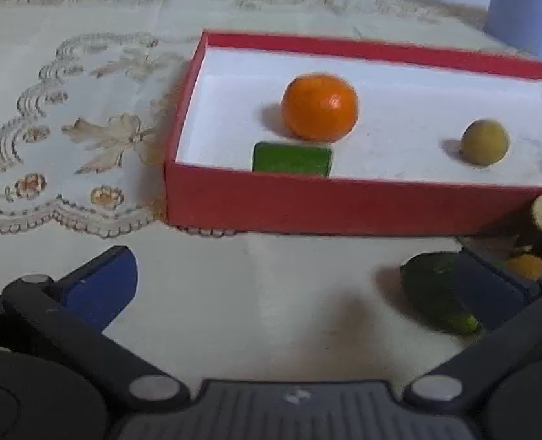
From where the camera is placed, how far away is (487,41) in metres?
0.52

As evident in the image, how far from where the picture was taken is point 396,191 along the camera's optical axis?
0.665ft

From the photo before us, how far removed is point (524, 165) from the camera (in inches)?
11.25

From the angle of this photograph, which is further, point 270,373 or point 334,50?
point 334,50

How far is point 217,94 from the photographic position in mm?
324

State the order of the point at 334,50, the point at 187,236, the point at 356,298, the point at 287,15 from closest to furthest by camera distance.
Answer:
the point at 356,298, the point at 187,236, the point at 334,50, the point at 287,15

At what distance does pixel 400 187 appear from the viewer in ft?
0.66

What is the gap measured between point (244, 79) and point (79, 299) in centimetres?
27.3

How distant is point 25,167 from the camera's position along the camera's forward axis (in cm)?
24.2

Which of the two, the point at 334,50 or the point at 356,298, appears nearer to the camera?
the point at 356,298

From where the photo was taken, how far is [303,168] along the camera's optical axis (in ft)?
0.69

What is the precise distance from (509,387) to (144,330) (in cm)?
13.8

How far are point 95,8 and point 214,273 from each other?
0.42 meters

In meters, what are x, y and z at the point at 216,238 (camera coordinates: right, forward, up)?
(-0.024, 0.215, -0.009)

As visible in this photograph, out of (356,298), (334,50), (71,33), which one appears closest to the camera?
(356,298)

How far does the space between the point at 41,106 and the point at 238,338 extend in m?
0.22

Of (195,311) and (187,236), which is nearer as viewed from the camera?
(195,311)

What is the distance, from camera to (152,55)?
38.1 cm

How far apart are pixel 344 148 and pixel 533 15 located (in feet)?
1.29

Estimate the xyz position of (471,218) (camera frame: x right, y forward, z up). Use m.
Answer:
(0.094, 0.216, -0.002)

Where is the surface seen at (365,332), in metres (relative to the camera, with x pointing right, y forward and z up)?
(0.036, 0.180, -0.044)

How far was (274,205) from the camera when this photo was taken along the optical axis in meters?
0.21

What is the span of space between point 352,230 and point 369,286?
0.099 ft
